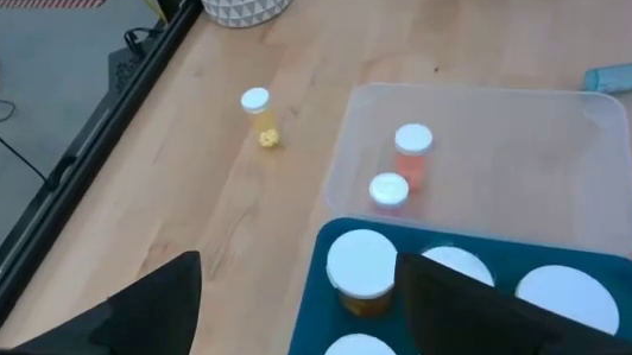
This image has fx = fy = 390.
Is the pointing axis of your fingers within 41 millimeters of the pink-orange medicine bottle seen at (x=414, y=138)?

no

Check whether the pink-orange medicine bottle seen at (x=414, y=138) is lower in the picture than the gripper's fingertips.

no

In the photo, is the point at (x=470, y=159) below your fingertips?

no

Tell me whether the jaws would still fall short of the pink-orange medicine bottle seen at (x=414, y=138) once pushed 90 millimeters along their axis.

yes

